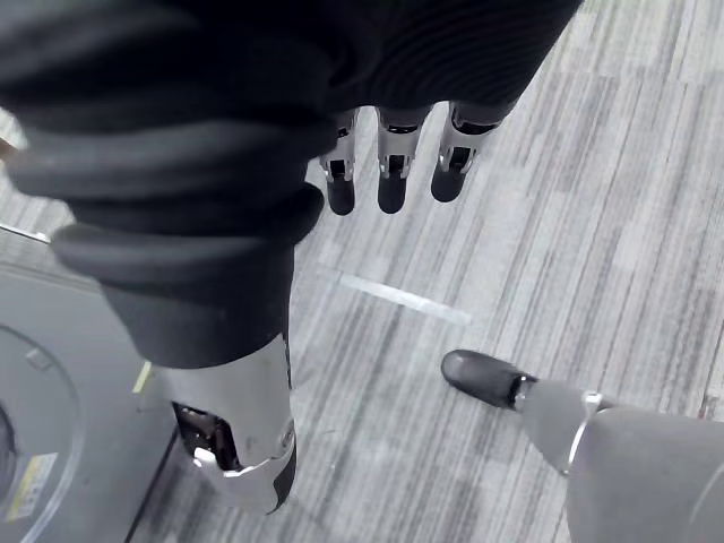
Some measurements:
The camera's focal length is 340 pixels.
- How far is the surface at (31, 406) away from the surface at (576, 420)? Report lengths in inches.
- 23.8 inches
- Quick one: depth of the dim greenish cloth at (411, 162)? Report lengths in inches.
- I can't see the dim greenish cloth here.
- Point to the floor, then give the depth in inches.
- (588, 170), 23.5 inches
